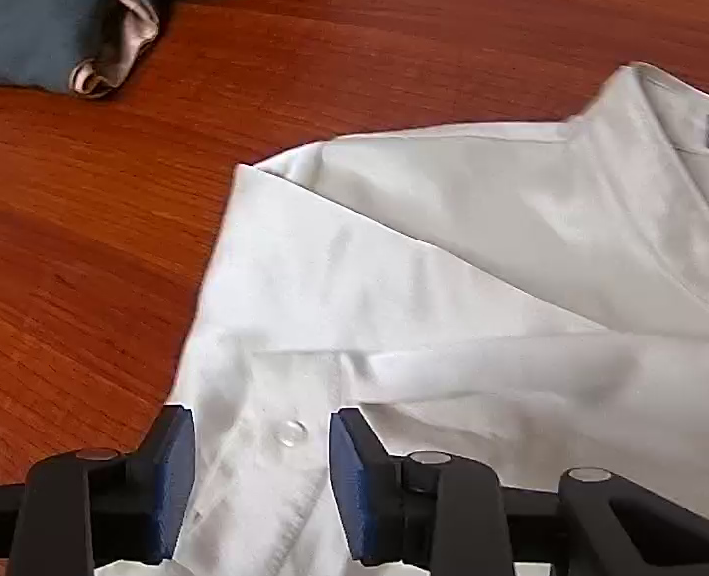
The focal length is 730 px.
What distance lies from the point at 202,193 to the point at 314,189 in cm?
7.6

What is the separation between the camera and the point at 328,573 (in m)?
0.248

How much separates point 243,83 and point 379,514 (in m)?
0.355

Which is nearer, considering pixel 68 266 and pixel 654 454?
pixel 654 454

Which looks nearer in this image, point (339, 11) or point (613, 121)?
point (613, 121)

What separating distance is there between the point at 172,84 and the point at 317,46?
93 mm

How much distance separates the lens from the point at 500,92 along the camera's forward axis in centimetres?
36.6

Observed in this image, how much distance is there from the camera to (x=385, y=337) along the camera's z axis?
290mm

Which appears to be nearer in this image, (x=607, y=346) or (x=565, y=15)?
(x=607, y=346)

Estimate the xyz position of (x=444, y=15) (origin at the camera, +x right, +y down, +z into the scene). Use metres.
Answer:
(0.056, -0.159, 0.406)

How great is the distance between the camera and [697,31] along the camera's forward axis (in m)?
0.360

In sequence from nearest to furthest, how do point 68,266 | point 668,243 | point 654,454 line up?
point 654,454
point 668,243
point 68,266

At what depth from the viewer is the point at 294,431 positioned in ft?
0.912

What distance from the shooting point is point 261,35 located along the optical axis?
1.418 feet

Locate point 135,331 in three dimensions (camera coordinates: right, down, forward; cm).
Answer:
(-10.5, 2.2, 33.8)

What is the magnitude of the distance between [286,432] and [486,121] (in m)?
0.187

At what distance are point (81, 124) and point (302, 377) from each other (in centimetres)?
24.9

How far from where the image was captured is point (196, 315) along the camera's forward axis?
0.314 m

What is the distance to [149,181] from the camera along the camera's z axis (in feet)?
1.272

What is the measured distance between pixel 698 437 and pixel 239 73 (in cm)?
32.1

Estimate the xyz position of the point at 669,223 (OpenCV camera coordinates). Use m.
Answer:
(0.136, -0.025, 0.290)

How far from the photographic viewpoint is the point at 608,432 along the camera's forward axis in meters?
0.253

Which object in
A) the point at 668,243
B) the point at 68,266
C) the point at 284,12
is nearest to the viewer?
the point at 668,243
